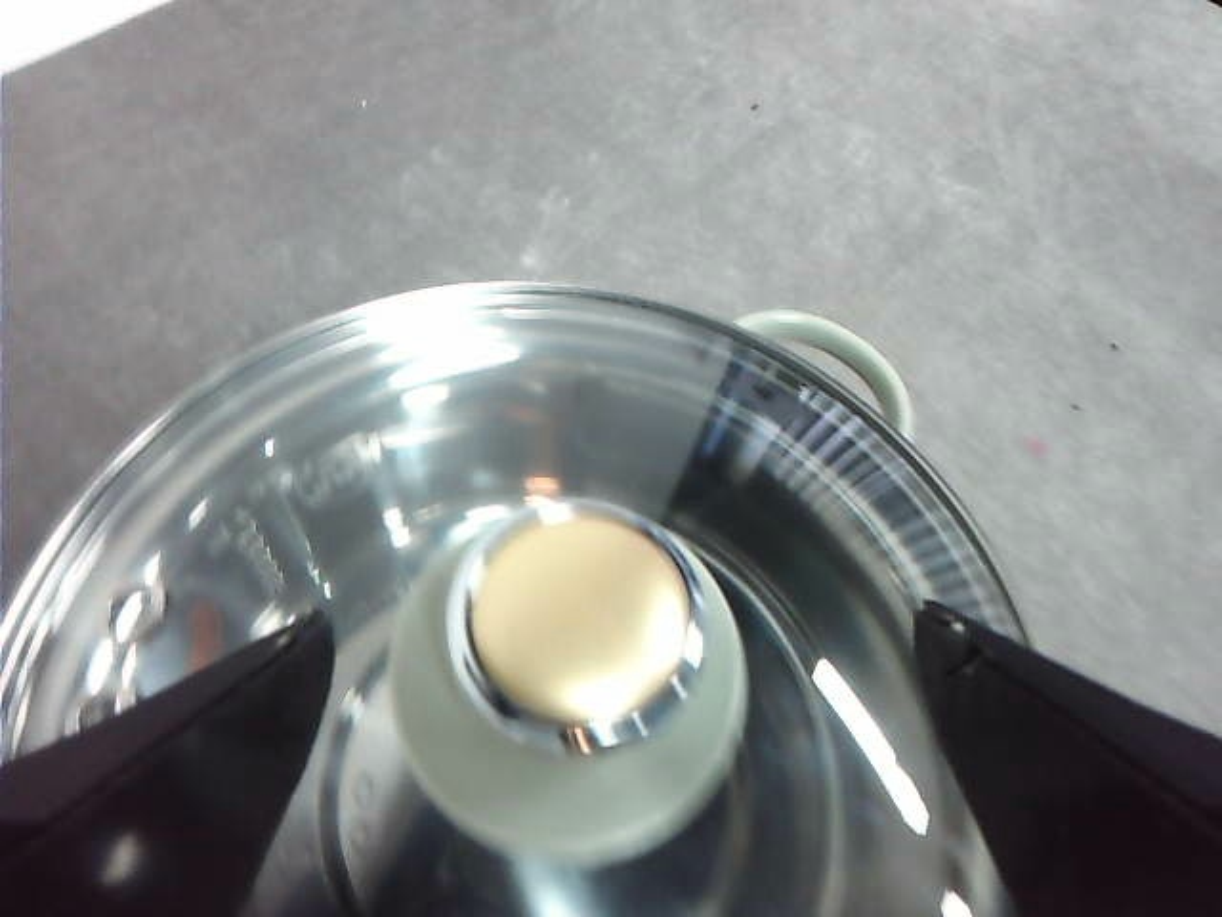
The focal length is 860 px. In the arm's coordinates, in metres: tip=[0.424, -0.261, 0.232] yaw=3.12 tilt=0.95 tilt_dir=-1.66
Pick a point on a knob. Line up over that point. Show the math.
Knob: pixel (573, 692)
Where the gripper would land: (615, 680)
Error right in the image ~ -0.008 m
Error up in the image ~ -0.002 m
Image right, in the arm's axes = (cos(yaw), sin(yaw)) = (cos(3.12), sin(3.12)) = (-1.000, 0.022)
Image up, in the arm's axes = (-sin(yaw), cos(yaw)) = (-0.022, -1.000)
Move = error right * image right + error up * image up = -0.008 * (-1.000, 0.022) + (-0.002) * (-0.022, -1.000) = (0.008, 0.002) m
Target = tip + move = (0.424, -0.261) + (0.008, 0.002) = (0.432, -0.259) m
Distance to move = sqrt(0.008**2 + 0.002**2) = 0.008 m
Lined up before moving (within 0.02 m)? 0.008 < 0.02, so yes
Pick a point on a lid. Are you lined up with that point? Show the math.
Lid: pixel (573, 478)
Where the gripper would land: (615, 680)
Error right in the image ~ -0.007 m
Error up in the image ~ 0.101 m
Image right, in the arm's axes = (cos(yaw), sin(yaw)) = (cos(3.12), sin(3.12)) = (-1.000, 0.022)
Image up, in the arm's axes = (-sin(yaw), cos(yaw)) = (-0.022, -1.000)
Move = error right * image right + error up * image up = -0.007 * (-1.000, 0.022) + 0.101 * (-0.022, -1.000) = (0.005, -0.101) m
Target = tip + move = (0.424, -0.261) + (0.005, -0.101) = (0.429, -0.362) m
Distance to move = sqrt(0.005**2 + (-0.101)**2) = 0.101 m
Lined up (within 0.02 m)? 0.101 >= 0.02, so no
